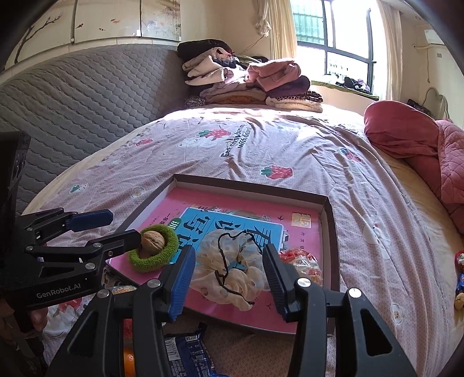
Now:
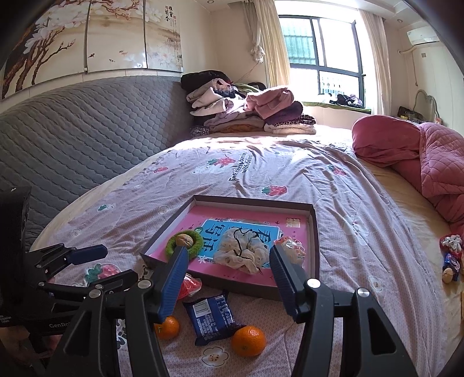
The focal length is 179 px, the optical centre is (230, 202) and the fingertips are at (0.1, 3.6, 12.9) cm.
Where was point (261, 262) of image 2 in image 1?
[257, 289]
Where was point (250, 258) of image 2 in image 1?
[239, 291]
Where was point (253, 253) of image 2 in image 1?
[245, 274]
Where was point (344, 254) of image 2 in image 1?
[364, 270]
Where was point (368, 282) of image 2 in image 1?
[389, 313]
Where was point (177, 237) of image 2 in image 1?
[144, 235]
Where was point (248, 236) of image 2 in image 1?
[240, 241]
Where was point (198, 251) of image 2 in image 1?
[169, 257]
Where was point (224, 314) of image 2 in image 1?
[198, 364]
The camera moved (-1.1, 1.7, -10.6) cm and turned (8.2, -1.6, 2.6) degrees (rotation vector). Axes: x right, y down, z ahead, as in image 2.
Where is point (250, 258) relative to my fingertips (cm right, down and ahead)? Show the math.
Same point in image 1: (239, 291)
Lens distortion: small
Without the rotation = (239, 291) rotated by (-8.2, 1.6, -2.6) degrees = (250, 325)
Shift in y = 325 − 258 = 67 px
Pixels from centre = 325 − 202 = 123 px
Depth = (focal length × move down − pixels from centre × move ahead) ÷ shift = (179 × 1.7 − 123 × (-10.6)) ÷ 67 = (304.3 − (-1303.8)) ÷ 67 = 1608.1 ÷ 67 = 24.0 cm
Right of the camera ≈ 2.8 cm
Down from the camera ≈ 7.8 cm
Offset = (right, down, depth) − fingertips = (2.8, 7.8, 24.0) − (0.1, 3.6, 12.9) = (2.7, 4.2, 11.1) cm
Between the fingers? no
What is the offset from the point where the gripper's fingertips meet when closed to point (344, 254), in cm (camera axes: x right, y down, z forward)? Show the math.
Same point in image 1: (364, 270)
Lens distortion: too large to triangulate
Depth ≈ 27.3 cm
Right of the camera ≈ 21.2 cm
Down from the camera ≈ 9.6 cm
Offset = (right, down, depth) − fingertips = (21.2, 9.6, 27.3) − (0.1, 3.6, 12.9) = (21.1, 6.0, 14.4) cm
Between the fingers? no
